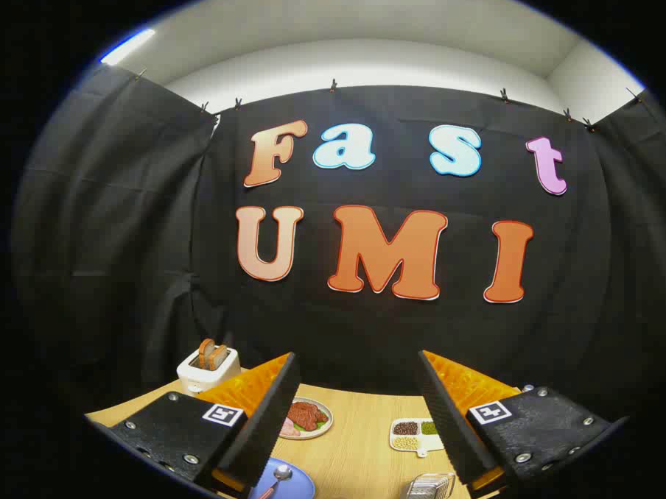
Input: Camera distance of point column 417, row 201 (cm)? Leave out the unit.
Output: 73
Input: distance from camera to point column 274, row 348 (cm)? Leave out the unit.
Output: 86
Input: Of the two, point column 322, row 433 and point column 547, row 294, which one is farther back?
Output: point column 547, row 294
